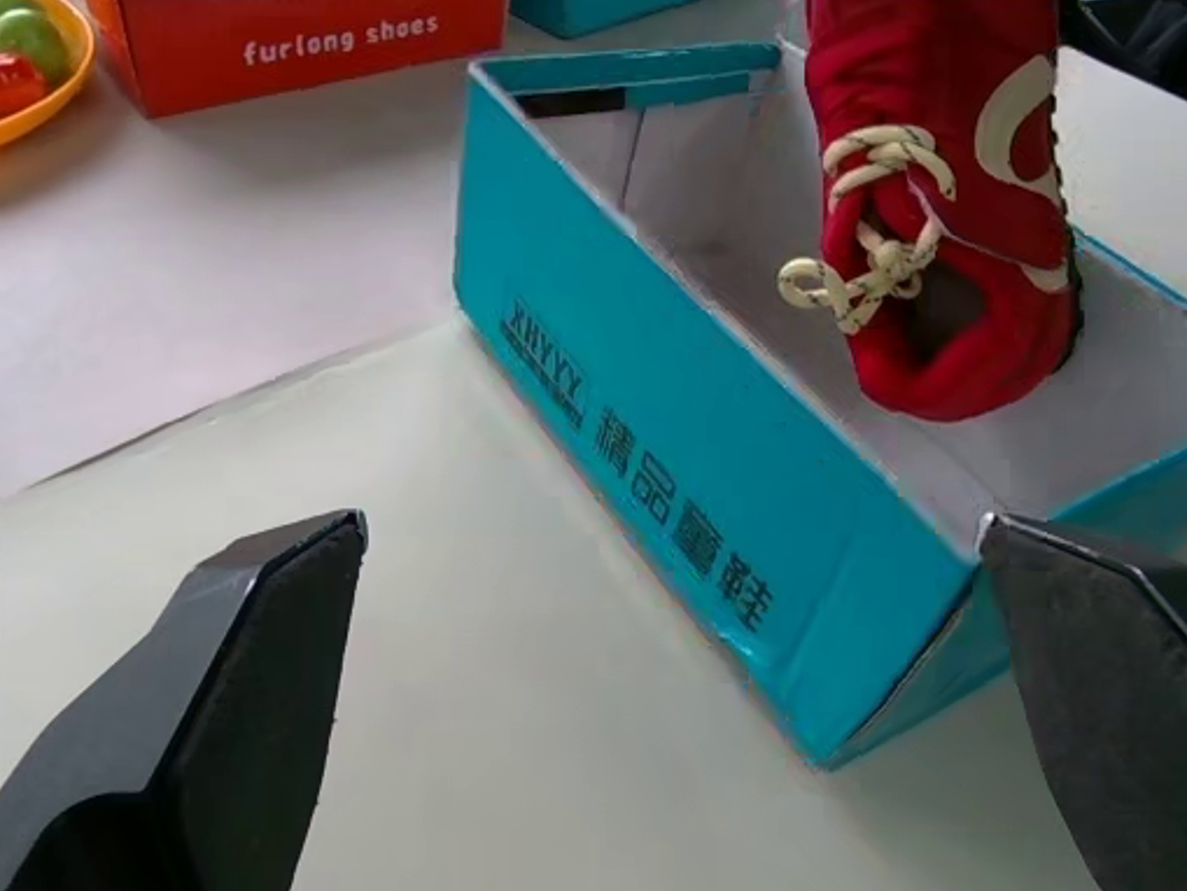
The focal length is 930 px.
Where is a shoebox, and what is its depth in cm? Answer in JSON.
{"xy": [208, 19], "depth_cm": 41.7}
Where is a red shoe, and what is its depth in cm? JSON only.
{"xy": [933, 40], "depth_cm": 23.1}
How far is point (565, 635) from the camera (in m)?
0.27
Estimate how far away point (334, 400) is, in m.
0.32
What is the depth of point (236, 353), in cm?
33.6
